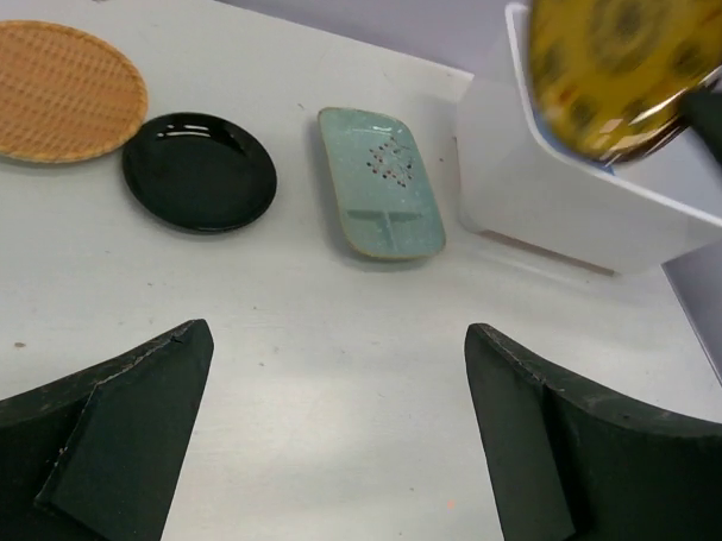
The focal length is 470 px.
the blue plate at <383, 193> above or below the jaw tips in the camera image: above
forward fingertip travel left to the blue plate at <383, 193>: 357 millimetres
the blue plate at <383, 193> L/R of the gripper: right
